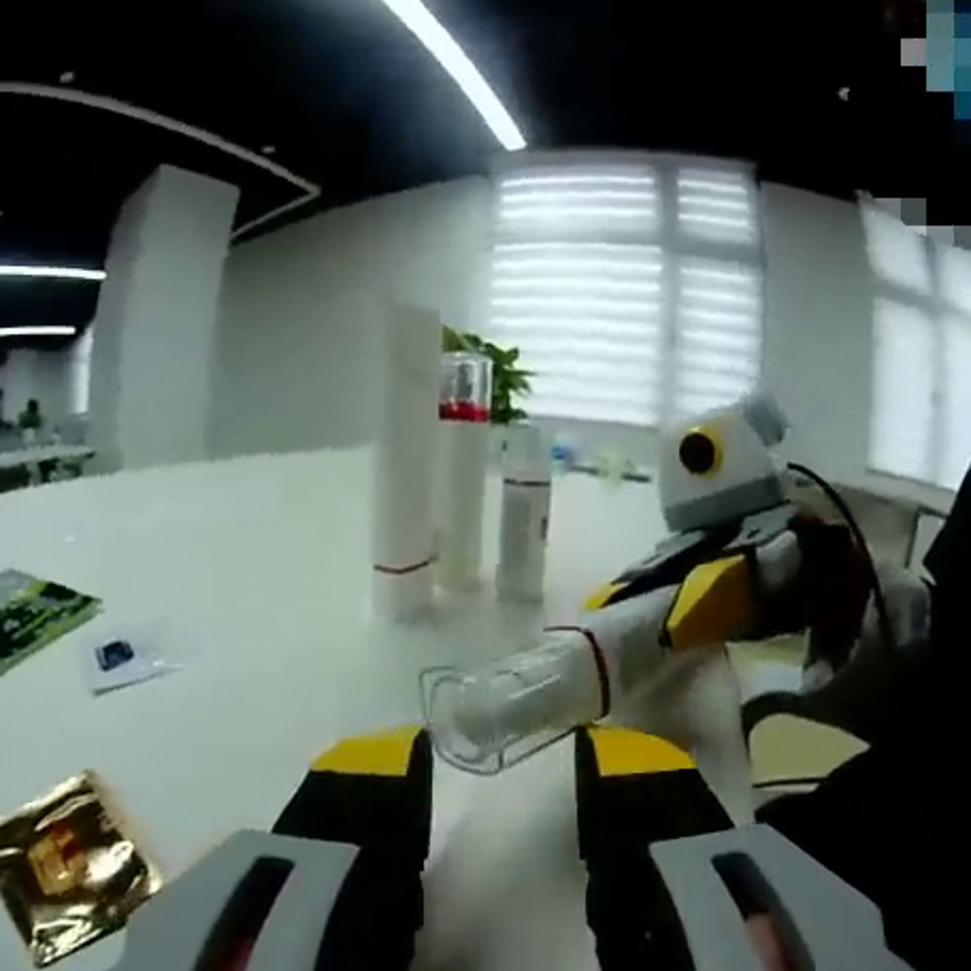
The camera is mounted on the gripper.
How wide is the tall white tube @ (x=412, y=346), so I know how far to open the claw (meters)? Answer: 0.034 m
